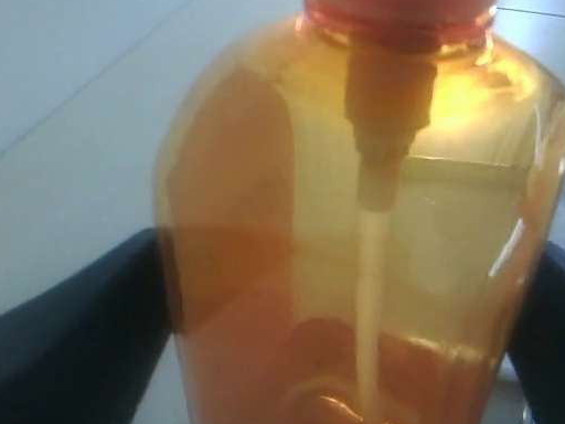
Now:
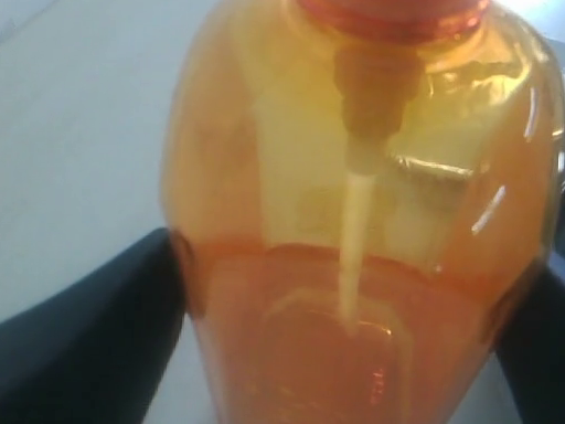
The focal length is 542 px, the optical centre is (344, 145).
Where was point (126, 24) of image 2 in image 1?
[39, 215]
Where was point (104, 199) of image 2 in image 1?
out of view
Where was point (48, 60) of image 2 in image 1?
out of view
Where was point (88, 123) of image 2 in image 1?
out of view
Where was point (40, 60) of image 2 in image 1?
out of view
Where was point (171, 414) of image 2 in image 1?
out of view
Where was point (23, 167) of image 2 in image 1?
out of view
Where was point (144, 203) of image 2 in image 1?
out of view
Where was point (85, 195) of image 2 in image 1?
out of view
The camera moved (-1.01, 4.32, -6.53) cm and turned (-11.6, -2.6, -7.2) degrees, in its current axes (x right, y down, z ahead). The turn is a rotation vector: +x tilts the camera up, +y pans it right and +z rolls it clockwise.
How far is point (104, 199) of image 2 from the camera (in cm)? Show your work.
Same point in image 1: out of view, so can't triangulate
Depth: about 31.9 cm
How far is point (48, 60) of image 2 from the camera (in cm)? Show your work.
Same point in image 1: out of view, so can't triangulate
Depth: about 39.7 cm
